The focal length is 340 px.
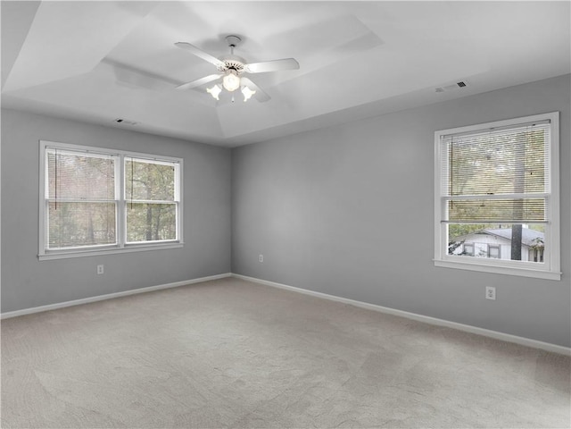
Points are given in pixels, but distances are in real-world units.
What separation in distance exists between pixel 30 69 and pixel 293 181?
3368mm

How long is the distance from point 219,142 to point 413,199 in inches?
132

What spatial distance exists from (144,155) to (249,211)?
191 cm

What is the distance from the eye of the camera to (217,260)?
614cm

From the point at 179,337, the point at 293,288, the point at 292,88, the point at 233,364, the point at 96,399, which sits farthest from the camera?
the point at 293,288

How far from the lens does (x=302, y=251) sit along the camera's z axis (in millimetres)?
5168

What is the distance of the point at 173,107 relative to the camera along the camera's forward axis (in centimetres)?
452

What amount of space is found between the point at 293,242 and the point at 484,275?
2.66 m

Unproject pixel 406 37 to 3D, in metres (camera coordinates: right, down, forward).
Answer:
(0.98, -1.44, 2.76)

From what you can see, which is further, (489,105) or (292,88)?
(292,88)

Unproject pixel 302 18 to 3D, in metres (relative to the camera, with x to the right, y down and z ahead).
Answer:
(0.13, -1.58, 2.74)

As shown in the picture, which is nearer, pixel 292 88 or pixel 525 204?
pixel 525 204

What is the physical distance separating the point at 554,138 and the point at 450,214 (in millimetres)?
1146

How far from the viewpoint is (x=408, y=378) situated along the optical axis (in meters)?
2.55

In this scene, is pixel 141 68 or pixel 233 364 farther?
pixel 141 68

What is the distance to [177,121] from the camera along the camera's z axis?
187 inches

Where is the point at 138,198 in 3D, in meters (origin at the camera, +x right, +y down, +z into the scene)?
(-2.22, -0.24, 5.13)

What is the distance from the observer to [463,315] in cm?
357

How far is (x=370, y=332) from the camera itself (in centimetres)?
348

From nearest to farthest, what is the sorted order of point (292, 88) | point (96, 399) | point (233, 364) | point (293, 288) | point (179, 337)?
point (96, 399)
point (233, 364)
point (179, 337)
point (292, 88)
point (293, 288)

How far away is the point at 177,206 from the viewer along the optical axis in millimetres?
5582

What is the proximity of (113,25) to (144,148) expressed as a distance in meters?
2.71

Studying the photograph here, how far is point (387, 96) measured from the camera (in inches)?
141
